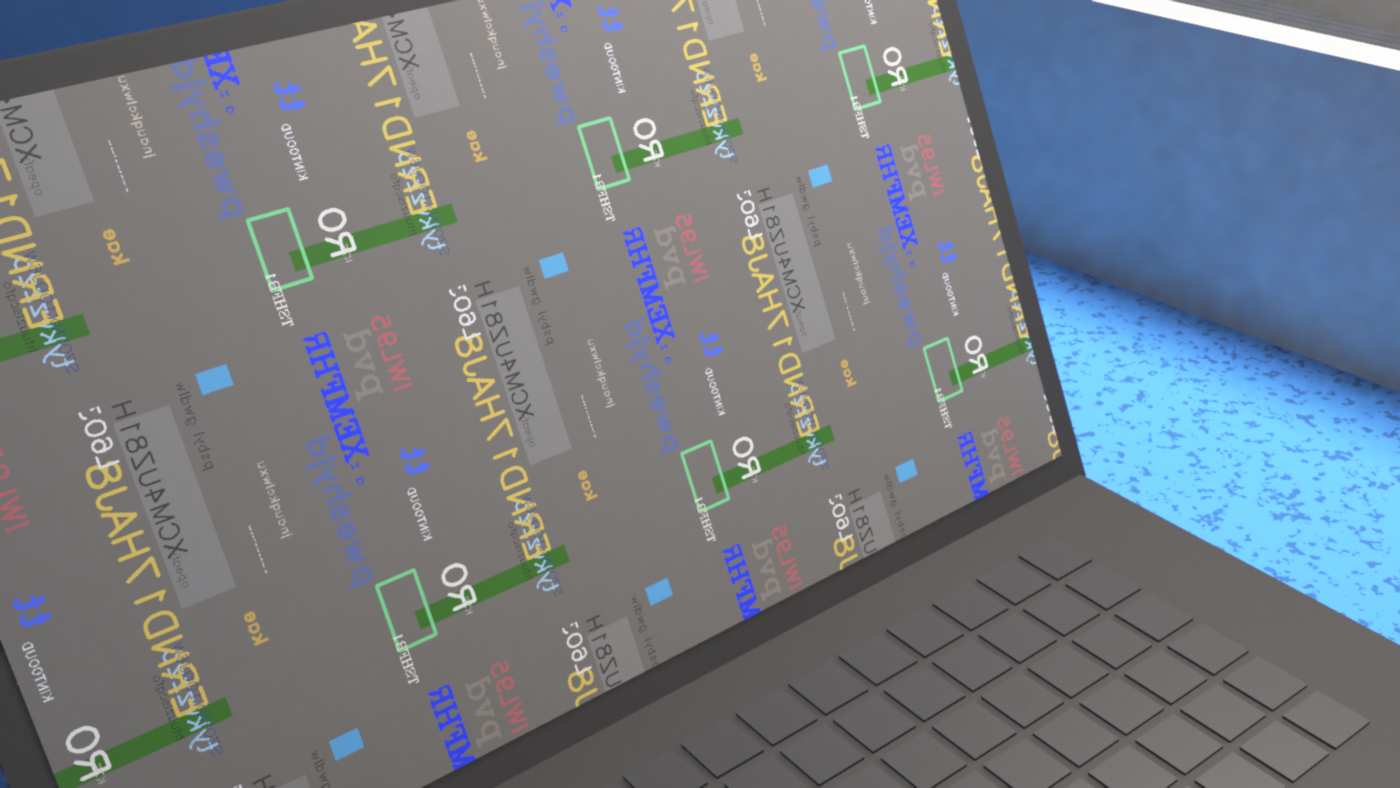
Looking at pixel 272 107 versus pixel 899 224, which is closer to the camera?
pixel 272 107

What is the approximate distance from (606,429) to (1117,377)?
0.858ft

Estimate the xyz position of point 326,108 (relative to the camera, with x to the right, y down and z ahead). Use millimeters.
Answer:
(-94, -72, 374)

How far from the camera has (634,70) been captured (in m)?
0.422

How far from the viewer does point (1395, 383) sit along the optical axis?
1.884ft

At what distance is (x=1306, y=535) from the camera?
49.6 cm

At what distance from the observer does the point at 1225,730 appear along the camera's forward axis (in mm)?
400

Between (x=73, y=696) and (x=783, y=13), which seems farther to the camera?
(x=783, y=13)

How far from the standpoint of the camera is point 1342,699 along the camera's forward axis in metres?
0.411

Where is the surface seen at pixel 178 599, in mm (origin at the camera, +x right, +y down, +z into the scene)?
(-123, 48, 352)

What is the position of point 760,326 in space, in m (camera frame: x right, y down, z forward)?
(0.018, -0.020, 0.442)

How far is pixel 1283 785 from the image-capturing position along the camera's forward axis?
383 mm

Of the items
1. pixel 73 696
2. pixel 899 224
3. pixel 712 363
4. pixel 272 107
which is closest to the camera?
pixel 73 696

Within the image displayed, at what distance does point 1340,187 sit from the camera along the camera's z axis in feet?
1.848

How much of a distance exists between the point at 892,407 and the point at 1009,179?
257 mm

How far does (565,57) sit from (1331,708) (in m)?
0.275

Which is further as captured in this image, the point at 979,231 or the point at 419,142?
the point at 979,231

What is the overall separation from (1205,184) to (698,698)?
32.8 cm

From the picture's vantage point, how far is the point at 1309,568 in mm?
481

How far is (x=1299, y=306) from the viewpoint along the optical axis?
0.595 metres

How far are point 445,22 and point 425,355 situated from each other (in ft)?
0.289

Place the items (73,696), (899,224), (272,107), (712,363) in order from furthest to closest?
(899,224), (712,363), (272,107), (73,696)

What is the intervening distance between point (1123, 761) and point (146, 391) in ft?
0.863
